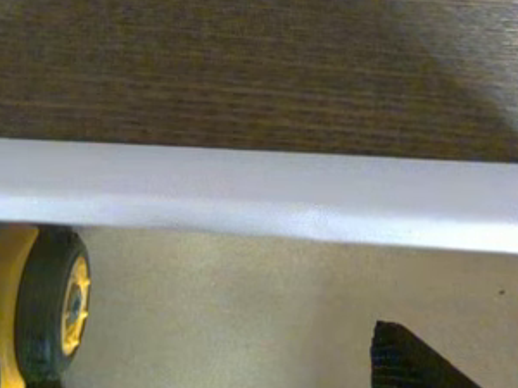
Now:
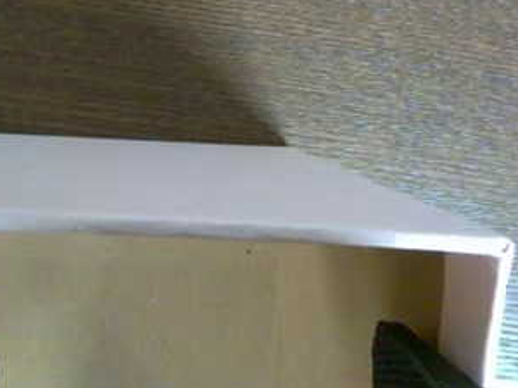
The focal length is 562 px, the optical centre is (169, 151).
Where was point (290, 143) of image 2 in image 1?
out of view
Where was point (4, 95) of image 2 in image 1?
[218, 90]
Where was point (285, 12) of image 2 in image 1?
out of view
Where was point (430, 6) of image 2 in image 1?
out of view
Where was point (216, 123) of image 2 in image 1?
[470, 114]
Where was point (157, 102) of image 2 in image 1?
[398, 91]
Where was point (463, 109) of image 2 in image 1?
out of view
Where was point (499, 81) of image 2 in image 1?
out of view
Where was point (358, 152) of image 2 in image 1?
out of view
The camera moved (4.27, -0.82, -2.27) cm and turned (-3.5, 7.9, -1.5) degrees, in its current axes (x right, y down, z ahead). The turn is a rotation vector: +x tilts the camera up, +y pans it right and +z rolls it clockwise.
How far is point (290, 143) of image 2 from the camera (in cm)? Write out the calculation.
Same point in image 1: out of view, so can't triangulate
Estimated depth ≈ 17.7 cm
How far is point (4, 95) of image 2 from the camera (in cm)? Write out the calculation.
Same point in image 1: (218, 90)
Lens distortion: small
With the camera's turn undone = (218, 90) rotated by (3.5, -7.9, 1.5) degrees = (142, 55)
Parallax in x = 142 − 4 = 138 px
Pixels from centre = 142 − 169 = -27 px
Depth = (focal length × move right − pixels from centre × move ahead) ÷ parallax = (562 × 4.27 − (-27) × (-2.27)) ÷ 138 = (2399.74 − 61.29) ÷ 138 = 2338.45 ÷ 138 = 16.9 cm
